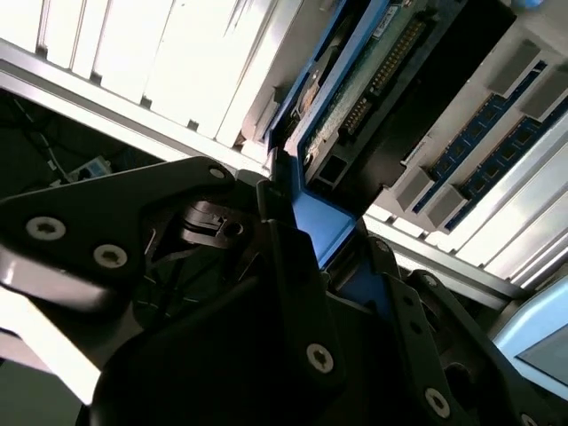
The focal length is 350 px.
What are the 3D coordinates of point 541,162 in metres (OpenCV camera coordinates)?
(0.227, -0.042, 0.304)

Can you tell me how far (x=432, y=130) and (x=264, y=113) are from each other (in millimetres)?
137

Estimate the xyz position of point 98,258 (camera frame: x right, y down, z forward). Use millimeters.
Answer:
(-34, 9, 65)

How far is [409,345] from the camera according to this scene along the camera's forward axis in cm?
7.9

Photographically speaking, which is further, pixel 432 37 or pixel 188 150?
pixel 188 150

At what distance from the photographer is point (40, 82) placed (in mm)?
270

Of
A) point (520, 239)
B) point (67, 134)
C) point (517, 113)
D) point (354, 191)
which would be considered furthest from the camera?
point (67, 134)

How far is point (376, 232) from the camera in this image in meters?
0.34

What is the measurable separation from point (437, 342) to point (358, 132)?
69 millimetres

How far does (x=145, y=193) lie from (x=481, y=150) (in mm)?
291

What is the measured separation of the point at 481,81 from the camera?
26.3cm

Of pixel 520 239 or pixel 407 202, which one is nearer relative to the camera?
pixel 407 202

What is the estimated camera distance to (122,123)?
0.29 metres

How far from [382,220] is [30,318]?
1.010 ft

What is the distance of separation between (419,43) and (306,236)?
2.57 inches

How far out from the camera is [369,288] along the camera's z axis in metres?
0.11

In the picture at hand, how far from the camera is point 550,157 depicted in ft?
0.99

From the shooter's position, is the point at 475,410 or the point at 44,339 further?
the point at 475,410

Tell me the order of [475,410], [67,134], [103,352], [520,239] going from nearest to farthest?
[103,352], [475,410], [520,239], [67,134]

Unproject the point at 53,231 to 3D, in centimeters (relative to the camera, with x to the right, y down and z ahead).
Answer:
(-4.3, 0.4, 6.5)

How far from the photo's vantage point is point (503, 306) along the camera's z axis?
0.39 m

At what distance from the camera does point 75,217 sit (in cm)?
7.0

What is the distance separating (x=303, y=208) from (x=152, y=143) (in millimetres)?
214
